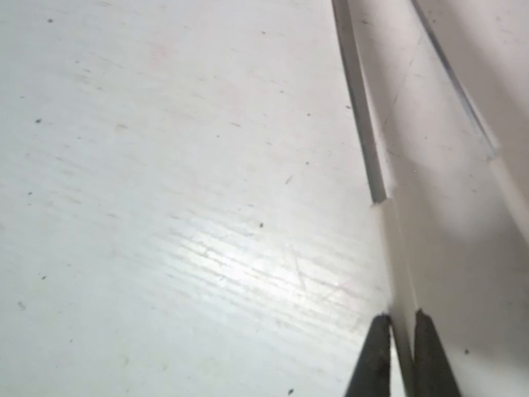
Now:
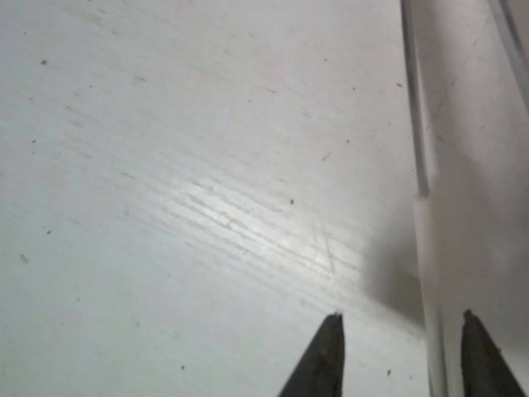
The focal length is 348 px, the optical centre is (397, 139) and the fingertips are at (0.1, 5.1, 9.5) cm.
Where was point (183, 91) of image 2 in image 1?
[159, 133]
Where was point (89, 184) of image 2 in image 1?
[79, 228]
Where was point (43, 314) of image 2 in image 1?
[39, 359]
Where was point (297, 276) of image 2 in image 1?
[271, 297]
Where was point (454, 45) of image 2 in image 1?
[393, 66]
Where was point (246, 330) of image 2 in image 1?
[228, 355]
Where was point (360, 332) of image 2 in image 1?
[334, 347]
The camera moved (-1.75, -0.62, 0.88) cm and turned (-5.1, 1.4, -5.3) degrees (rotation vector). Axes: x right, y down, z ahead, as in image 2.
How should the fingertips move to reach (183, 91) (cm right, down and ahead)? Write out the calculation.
Same point in image 1: (159, 133)
Lens distortion: small
With the camera's turn undone = (159, 133) rotated by (5.1, -1.4, 5.3) degrees = (147, 79)
Shift in x = 147 - 183 = -36 px
Pixels from centre = 147 - 397 = -250 px
Depth = (focal length × move right - pixels from centre × move ahead) / shift = (348 × (-1.75) - (-250) × 0.88) / (-36) = (-609 - (-220)) / (-36) = -389 / (-36) = 10.8 cm
Right of the camera = (x - centre x) × depth / focal length = (183 - 397) × 10.8 / 348 = -6.6 cm
Down from the camera = (y - centre y) × depth / focal length = (91 - 139) × 10.8 / 348 = -1.5 cm
Offset = (right, down, depth) - fingertips = (-6.6, -1.5, 10.8) - (0.1, 5.1, 9.5) = (-6.7, -6.6, 1.3) cm
Between the fingers? no
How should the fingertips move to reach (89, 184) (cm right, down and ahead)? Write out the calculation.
Same point in image 1: (79, 228)
Lens distortion: small
With the camera's turn undone = (79, 228) rotated by (5.1, -1.4, 5.3) degrees = (62, 167)
Shift in x = 62 - 89 = -27 px
Pixels from centre = 62 - 397 = -335 px
Depth = (focal length × move right - pixels from centre × move ahead) / shift = (348 × (-1.75) - (-335) × 0.88) / (-27) = (-609 - (-294.8)) / (-27) = -314.2 / (-27) = 11.6 cm
Right of the camera ≈ -10.4 cm
Down from the camera ≈ 1.4 cm
Offset = (right, down, depth) - fingertips = (-10.4, 1.4, 11.6) - (0.1, 5.1, 9.5) = (-10.5, -3.7, 2.1) cm
Between the fingers? no
